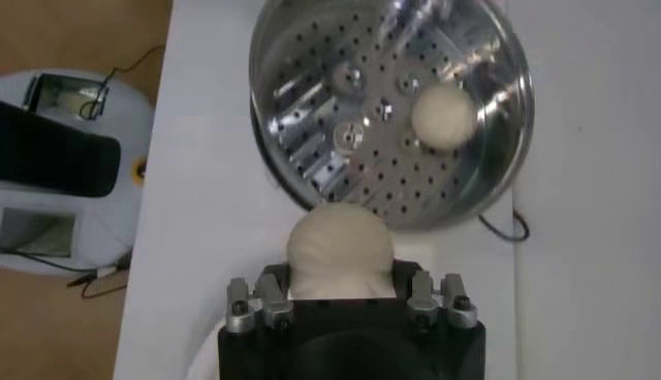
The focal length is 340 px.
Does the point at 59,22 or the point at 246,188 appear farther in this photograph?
the point at 59,22

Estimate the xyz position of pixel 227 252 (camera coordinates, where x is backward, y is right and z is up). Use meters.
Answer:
(-0.486, -0.150, -0.081)

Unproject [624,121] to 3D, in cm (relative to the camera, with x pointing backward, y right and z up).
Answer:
(-65.7, 56.9, 14.5)

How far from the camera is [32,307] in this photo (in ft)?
3.403

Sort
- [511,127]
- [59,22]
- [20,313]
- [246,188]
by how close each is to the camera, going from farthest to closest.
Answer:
[59,22] > [20,313] > [246,188] > [511,127]

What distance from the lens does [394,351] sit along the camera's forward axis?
0.431ft

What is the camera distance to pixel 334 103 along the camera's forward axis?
394 mm

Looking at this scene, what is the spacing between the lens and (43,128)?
77.9cm

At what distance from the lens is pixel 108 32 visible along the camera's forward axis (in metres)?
1.210

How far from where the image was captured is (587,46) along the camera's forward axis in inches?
26.58

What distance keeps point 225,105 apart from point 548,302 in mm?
617

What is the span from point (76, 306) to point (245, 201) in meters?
0.940

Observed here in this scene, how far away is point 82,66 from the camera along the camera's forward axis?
1173 millimetres

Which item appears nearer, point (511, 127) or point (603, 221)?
point (511, 127)

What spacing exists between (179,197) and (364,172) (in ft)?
0.900

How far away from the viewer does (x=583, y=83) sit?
0.658 m

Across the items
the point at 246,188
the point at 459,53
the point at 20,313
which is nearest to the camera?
the point at 459,53

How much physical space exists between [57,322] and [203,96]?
3.290 ft

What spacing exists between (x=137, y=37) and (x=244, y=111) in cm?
101.0

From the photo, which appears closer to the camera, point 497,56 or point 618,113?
point 497,56

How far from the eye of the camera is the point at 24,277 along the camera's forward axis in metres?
1.044

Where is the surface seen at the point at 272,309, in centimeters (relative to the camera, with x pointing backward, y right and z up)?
(-15.2, -2.7, -5.1)

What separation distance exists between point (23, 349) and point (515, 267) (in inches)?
53.64
